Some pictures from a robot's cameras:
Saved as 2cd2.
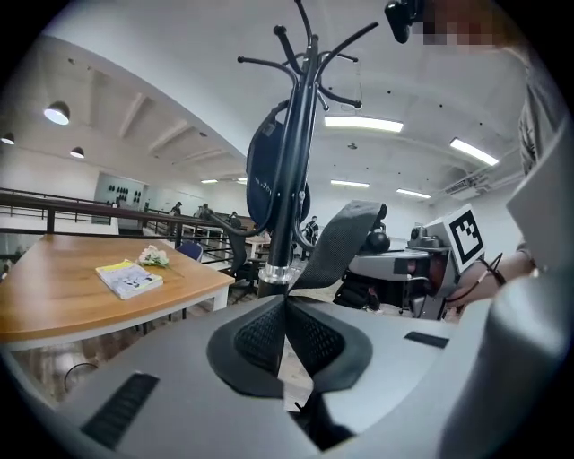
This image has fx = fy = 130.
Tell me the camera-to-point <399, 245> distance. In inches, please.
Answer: 163.7
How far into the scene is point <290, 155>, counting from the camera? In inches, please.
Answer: 7.6
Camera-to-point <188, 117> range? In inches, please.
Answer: 43.0
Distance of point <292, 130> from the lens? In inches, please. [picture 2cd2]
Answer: 7.7
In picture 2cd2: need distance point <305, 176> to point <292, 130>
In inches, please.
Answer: 3.3
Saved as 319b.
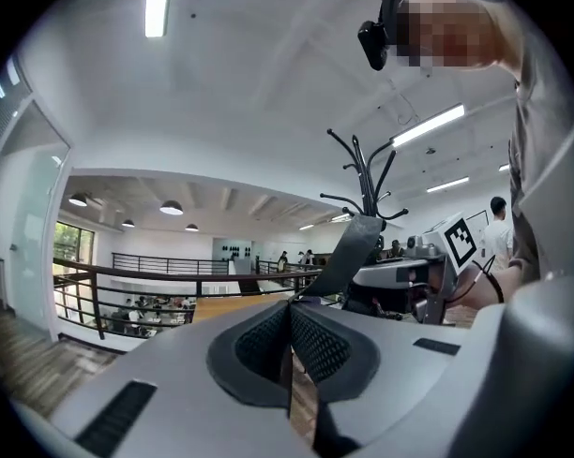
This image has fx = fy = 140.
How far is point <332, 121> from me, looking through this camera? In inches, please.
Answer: 86.9
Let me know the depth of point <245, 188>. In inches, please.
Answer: 73.5
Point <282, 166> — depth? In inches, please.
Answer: 82.7
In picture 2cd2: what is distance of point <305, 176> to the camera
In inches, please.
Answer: 7.8
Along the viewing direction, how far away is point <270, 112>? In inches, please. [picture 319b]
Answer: 84.1
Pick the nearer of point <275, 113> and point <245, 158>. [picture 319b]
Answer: point <245, 158>
